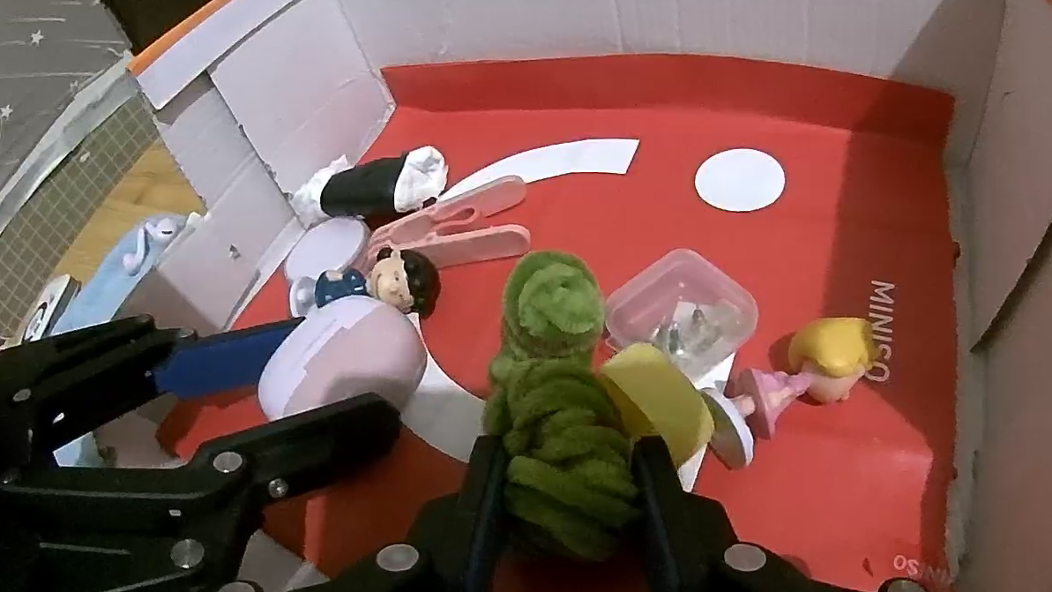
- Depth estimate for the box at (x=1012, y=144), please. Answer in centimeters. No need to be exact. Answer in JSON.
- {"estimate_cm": 11}
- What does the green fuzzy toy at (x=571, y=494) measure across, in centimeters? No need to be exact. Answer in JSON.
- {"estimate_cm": 3}
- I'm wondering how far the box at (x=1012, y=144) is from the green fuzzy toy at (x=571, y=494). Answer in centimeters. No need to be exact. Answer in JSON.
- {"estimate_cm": 15}
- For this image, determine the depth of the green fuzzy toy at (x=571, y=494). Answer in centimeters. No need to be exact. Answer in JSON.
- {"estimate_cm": 10}
